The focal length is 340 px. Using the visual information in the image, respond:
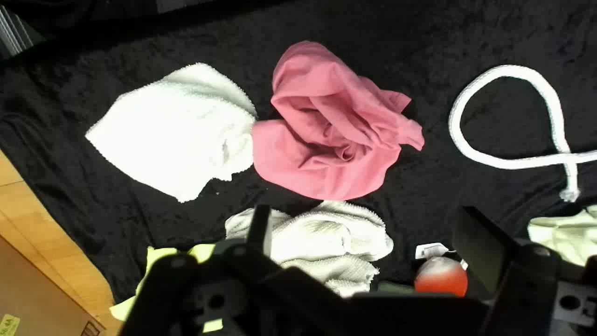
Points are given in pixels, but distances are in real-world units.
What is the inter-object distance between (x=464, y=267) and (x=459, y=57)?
1.151 feet

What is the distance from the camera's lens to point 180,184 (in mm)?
463

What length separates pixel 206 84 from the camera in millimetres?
417

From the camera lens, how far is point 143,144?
42.8cm

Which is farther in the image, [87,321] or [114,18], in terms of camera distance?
[87,321]

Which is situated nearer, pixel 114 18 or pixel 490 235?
pixel 490 235

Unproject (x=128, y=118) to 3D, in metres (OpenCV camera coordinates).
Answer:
(-0.205, -0.062, 0.409)

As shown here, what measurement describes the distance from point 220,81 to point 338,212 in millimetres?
256

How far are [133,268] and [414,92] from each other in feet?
1.76

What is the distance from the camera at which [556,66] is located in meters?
0.42

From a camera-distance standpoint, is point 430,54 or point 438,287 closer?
point 430,54

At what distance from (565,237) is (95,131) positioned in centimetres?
68.8

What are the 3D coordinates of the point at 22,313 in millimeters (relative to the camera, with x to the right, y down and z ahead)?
(-438, 228, 543)

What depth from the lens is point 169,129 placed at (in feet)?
1.33

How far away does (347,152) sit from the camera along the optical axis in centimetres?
41.1

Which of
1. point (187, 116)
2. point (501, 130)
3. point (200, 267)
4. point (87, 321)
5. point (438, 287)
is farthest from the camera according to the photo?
point (87, 321)

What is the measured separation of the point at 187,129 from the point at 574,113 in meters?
0.50

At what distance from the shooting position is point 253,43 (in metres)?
0.41

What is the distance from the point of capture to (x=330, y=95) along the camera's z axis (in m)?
0.40

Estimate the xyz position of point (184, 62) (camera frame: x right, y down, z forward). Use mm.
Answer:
(-140, -130, 415)

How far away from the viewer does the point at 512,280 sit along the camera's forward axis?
9.3 cm

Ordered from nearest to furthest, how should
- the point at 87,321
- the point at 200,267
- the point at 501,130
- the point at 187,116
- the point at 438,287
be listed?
the point at 200,267 → the point at 187,116 → the point at 501,130 → the point at 438,287 → the point at 87,321

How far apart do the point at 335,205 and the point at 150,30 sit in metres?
0.34
